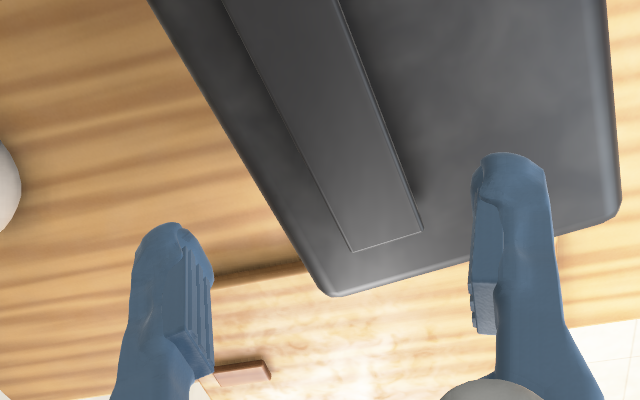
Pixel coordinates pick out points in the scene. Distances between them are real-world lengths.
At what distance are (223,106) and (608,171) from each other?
0.233m

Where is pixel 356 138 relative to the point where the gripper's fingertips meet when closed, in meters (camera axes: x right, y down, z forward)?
(0.017, -0.039, 0.121)

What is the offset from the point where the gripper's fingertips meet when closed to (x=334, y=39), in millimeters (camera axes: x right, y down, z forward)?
(4, -83, 92)

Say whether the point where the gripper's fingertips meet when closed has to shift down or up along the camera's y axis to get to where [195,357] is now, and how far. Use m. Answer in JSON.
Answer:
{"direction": "down", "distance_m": 0.028}

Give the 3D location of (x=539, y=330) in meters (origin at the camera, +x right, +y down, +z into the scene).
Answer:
(0.035, 0.021, 0.071)

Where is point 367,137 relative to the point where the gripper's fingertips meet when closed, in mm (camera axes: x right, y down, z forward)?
(23, -40, 121)

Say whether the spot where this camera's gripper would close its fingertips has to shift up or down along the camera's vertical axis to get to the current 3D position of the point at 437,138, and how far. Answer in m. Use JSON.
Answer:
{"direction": "up", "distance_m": 0.041}

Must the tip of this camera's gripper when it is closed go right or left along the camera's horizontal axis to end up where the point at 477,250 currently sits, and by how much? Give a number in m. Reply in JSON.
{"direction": "right", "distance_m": 0.028}

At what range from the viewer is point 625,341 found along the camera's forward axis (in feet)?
6.430

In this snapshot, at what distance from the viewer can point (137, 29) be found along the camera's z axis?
0.417 m

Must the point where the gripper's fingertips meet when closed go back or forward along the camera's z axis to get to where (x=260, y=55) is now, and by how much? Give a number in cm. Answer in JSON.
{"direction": "forward", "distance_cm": 9.8}

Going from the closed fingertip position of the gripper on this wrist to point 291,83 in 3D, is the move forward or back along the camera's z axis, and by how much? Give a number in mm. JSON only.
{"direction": "forward", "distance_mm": 105}

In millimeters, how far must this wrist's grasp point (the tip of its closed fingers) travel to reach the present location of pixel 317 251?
191

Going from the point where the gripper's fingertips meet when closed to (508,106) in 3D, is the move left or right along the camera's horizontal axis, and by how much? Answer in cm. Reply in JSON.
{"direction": "right", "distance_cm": 10.1}

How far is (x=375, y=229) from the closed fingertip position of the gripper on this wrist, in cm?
15.9

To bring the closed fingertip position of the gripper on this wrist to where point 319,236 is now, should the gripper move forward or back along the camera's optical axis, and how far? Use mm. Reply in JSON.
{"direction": "forward", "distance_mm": 181}

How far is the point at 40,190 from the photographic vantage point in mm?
521

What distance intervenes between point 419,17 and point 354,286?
188 millimetres

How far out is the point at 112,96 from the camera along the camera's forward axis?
17.87 inches

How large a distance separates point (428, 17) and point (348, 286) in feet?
0.622
